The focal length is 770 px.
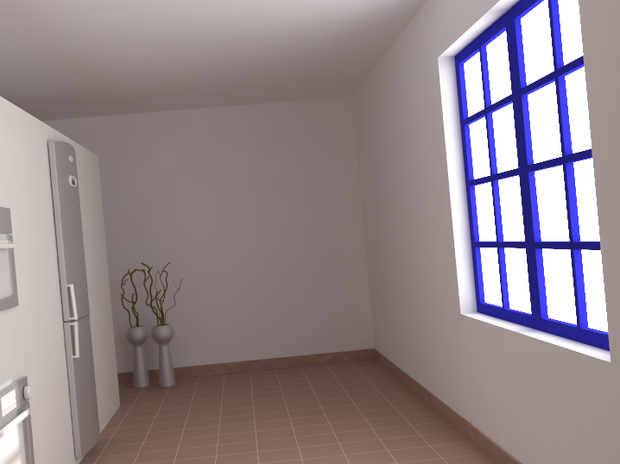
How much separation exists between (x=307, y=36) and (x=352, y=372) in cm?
305

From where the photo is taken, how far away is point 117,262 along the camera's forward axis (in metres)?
7.06

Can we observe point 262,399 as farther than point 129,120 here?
No

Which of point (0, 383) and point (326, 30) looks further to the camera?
point (326, 30)

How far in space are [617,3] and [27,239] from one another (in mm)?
2831

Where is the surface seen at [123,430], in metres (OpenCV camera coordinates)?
(-1.28, 1.36, 5.17)

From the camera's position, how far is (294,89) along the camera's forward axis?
6.66 meters

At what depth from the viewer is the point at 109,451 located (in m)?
4.66

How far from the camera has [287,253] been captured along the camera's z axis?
7205mm

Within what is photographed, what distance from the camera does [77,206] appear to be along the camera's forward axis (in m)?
4.73

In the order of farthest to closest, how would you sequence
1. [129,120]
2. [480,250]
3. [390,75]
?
[129,120] > [390,75] > [480,250]

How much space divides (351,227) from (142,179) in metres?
2.01

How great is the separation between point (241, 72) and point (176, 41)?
108 centimetres

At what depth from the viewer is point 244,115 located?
719 centimetres

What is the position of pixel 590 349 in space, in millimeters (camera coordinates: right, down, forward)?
(1025, 432, 2852)

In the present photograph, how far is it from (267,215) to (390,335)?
168cm

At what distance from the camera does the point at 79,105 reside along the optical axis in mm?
6458

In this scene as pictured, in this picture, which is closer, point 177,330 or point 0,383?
point 0,383

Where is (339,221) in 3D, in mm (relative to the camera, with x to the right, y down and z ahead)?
(279, -102, 7256)

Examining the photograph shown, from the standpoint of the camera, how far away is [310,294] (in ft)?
23.7

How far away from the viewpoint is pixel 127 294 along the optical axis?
706 cm

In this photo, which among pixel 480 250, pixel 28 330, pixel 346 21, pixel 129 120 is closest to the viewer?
pixel 28 330

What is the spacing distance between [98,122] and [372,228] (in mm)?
2722
